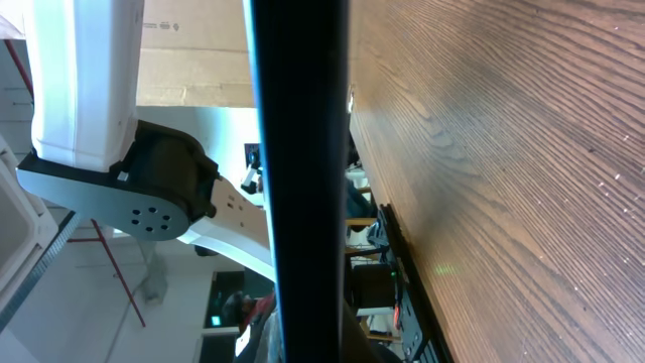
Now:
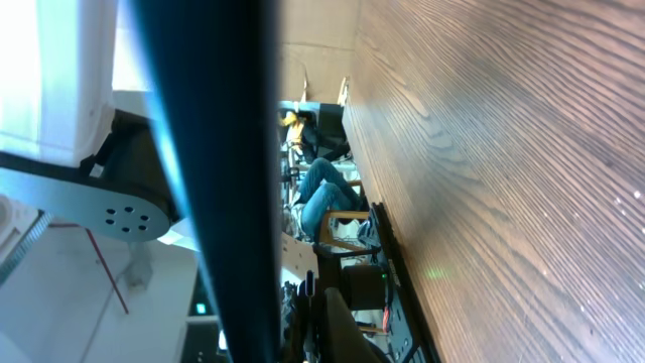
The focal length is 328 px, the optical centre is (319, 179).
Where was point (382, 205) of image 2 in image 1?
[390, 206]
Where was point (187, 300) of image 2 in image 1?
[203, 313]
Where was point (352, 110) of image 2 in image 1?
[358, 116]
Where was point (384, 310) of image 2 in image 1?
[394, 307]
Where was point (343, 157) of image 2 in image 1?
[352, 165]
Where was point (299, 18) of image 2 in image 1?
hidden
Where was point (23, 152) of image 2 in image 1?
[61, 159]
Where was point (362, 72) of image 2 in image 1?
[366, 79]
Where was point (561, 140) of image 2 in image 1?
[550, 131]
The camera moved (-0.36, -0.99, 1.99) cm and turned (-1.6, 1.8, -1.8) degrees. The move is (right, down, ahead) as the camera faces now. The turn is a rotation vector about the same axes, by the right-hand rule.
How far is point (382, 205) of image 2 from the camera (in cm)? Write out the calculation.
Same point in image 1: (390, 206)
Lens distortion: small
With the camera's turn undone = (390, 206) rotated by (1.6, -1.8, 1.8) degrees = (378, 199)
Disparity in y = 199 - 205 = -6 px, too small to triangulate
Depth ≈ 57.6 cm
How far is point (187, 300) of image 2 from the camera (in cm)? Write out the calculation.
Same point in image 1: (203, 313)
Lens distortion: small
With the camera's turn undone = (203, 313) rotated by (1.6, -1.8, 1.8) degrees = (189, 300)
Disparity in x = 189 - 187 = 2 px, too small to triangulate
Depth ≈ 421.4 cm
